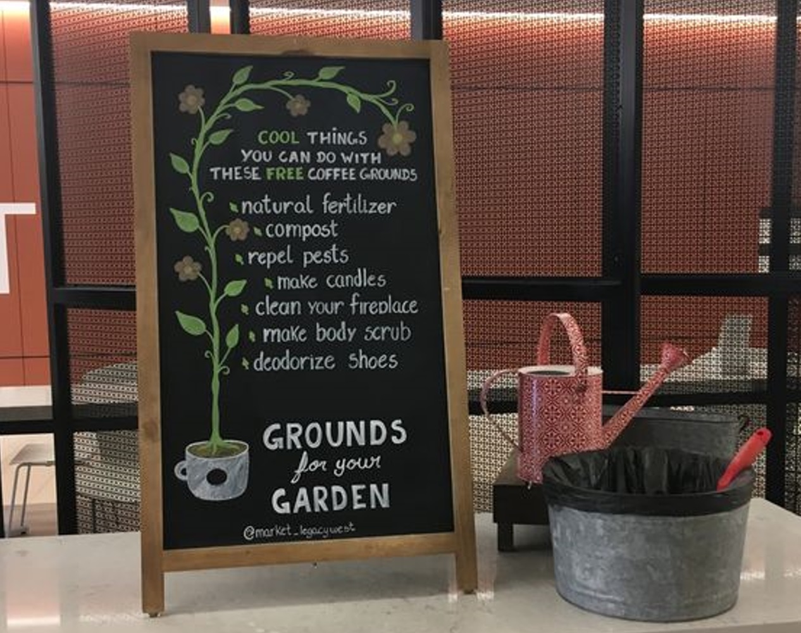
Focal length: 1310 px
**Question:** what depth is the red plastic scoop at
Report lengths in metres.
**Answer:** 2.28

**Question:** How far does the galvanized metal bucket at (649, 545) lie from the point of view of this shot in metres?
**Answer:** 2.19

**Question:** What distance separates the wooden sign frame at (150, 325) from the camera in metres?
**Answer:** 2.30

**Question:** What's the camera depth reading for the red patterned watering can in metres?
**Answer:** 2.46

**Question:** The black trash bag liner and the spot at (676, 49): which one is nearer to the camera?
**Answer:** black trash bag liner

